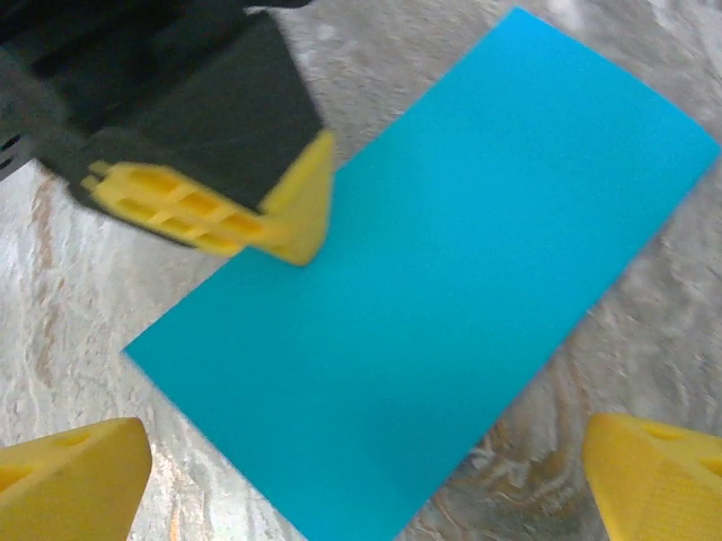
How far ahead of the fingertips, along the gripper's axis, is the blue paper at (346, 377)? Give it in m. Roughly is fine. 0.04
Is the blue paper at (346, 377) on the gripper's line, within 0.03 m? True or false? true
